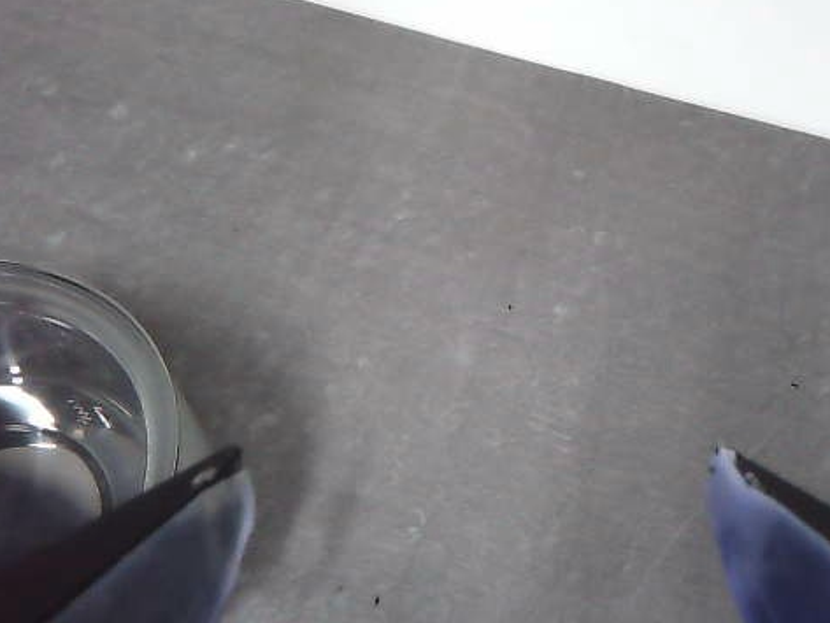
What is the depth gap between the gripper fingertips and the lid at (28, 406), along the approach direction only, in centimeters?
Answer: Roughly 30 cm.
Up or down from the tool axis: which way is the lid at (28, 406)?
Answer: Shift down.
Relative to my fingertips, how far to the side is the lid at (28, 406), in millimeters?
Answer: Looks like 267 mm left.
